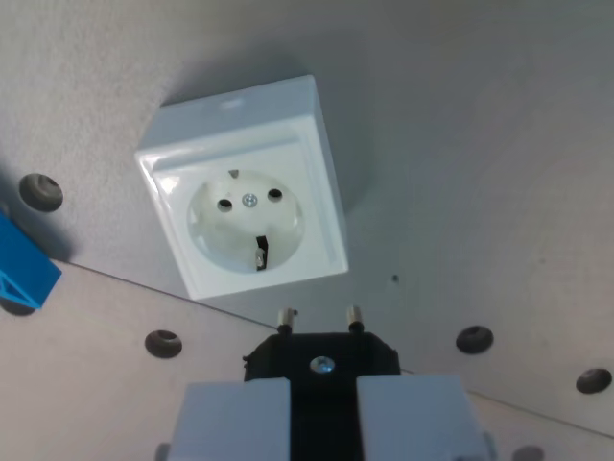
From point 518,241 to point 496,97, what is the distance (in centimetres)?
6.7

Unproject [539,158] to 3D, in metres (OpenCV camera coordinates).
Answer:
(0.093, -0.031, 0.242)

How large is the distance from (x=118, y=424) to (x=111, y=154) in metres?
0.15

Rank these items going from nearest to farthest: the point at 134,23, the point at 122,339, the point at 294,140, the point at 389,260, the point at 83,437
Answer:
the point at 294,140 → the point at 134,23 → the point at 389,260 → the point at 122,339 → the point at 83,437

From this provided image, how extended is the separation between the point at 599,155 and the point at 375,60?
0.10 m

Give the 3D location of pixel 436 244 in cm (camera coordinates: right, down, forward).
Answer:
(5.6, 0.4, 26.1)

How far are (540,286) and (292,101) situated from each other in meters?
0.15

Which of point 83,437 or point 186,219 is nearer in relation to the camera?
point 186,219

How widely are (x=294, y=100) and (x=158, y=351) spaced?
15.2cm

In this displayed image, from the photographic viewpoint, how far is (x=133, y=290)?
27.2 cm

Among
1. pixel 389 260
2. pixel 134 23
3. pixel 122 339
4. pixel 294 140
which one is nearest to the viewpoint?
pixel 294 140

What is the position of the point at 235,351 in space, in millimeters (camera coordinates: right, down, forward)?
(-37, 57, 289)

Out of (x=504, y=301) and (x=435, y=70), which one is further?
(x=504, y=301)

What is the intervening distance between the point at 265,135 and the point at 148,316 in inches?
5.16

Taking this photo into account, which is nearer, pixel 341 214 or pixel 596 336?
pixel 341 214

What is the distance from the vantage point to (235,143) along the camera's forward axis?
0.618 ft

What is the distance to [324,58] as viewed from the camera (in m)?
0.22

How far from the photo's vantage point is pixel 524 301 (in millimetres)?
276

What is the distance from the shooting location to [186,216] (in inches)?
7.80

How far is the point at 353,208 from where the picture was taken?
0.827 feet

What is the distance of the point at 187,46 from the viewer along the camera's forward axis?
220 millimetres

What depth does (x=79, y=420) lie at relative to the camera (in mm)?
312

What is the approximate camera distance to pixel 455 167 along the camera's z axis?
24.3 cm
